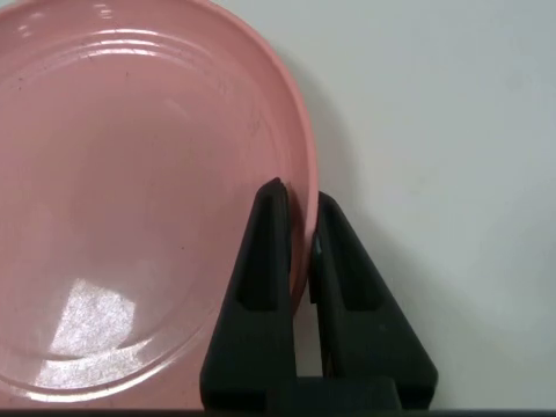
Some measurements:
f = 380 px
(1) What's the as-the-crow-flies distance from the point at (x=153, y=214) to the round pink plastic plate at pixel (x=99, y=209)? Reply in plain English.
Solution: The distance separating the point at (x=153, y=214) and the round pink plastic plate at pixel (x=99, y=209) is roughly 2.2 cm.
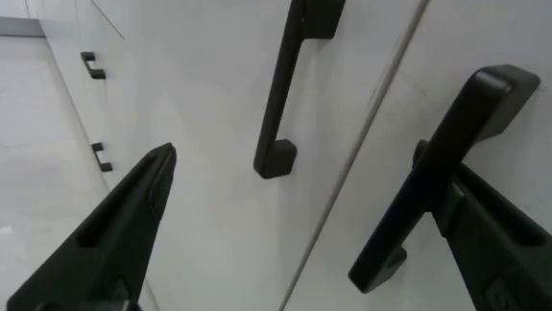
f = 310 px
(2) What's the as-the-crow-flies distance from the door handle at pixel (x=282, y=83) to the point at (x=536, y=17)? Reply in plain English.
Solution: The distance separating the door handle at pixel (x=282, y=83) and the point at (x=536, y=17) is roughly 8.6 cm.
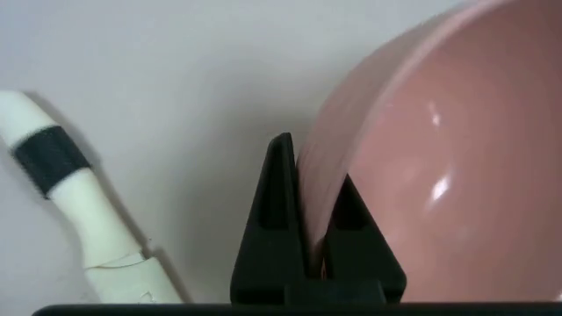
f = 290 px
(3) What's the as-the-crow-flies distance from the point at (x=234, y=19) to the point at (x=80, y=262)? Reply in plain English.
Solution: The distance separating the point at (x=234, y=19) and the point at (x=80, y=262) is roughly 17.3 cm.
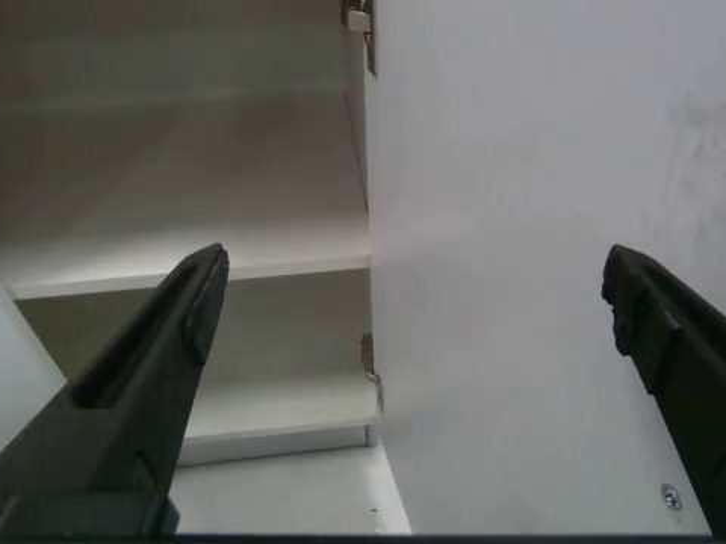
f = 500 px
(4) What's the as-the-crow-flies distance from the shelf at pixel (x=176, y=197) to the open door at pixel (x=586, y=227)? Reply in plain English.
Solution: The distance separating the shelf at pixel (x=176, y=197) and the open door at pixel (x=586, y=227) is roughly 53.2 cm.
